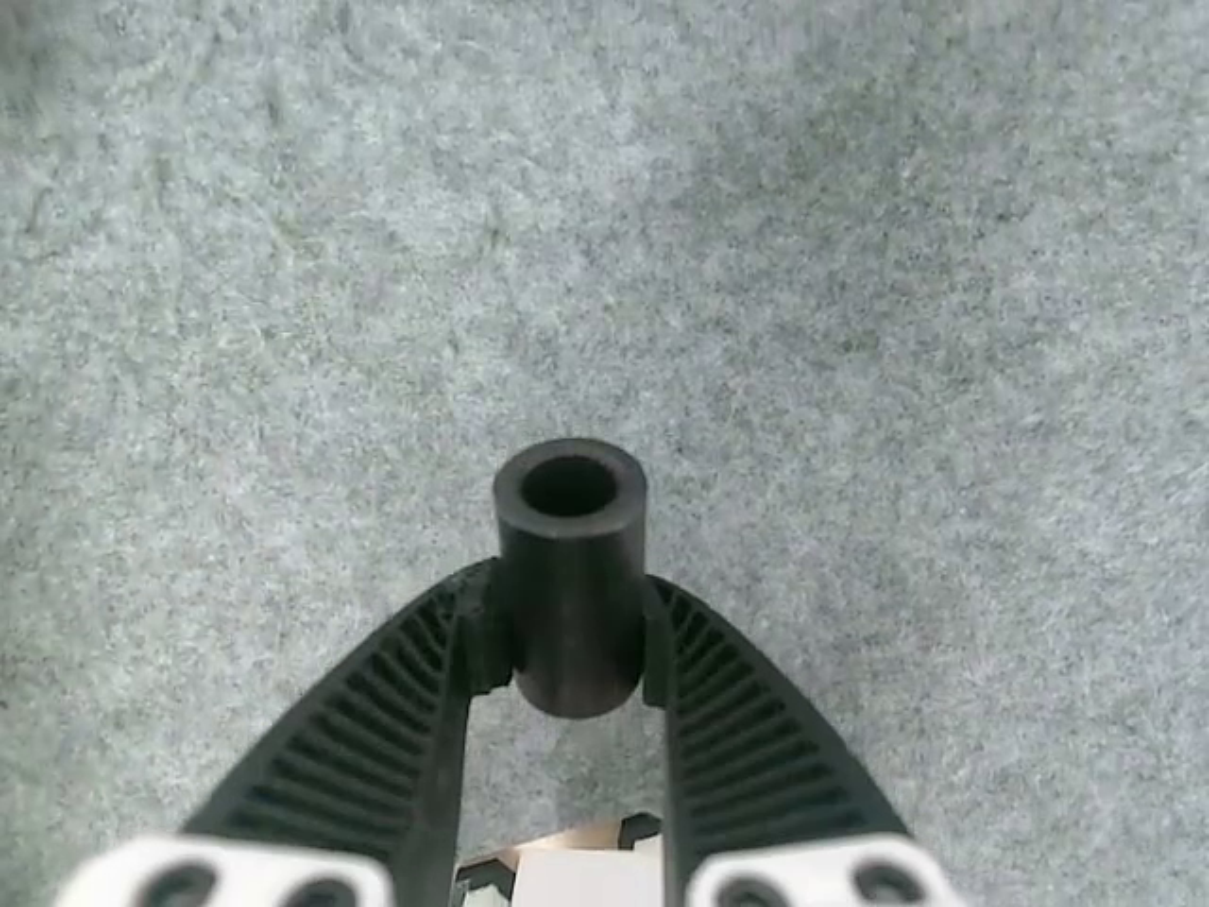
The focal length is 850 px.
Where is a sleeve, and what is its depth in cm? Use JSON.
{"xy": [569, 569], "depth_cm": 11.2}
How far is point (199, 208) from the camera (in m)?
0.24
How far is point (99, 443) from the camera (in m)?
0.25
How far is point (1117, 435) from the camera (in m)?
0.25
